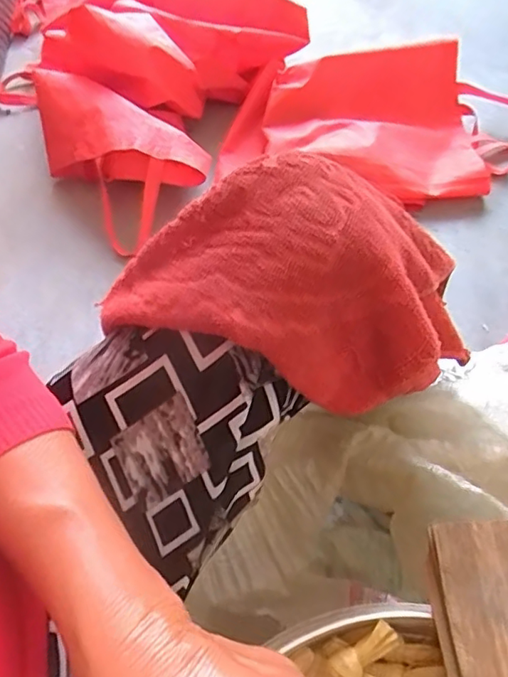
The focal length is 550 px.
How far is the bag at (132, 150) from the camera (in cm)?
97.0
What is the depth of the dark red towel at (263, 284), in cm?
38.0
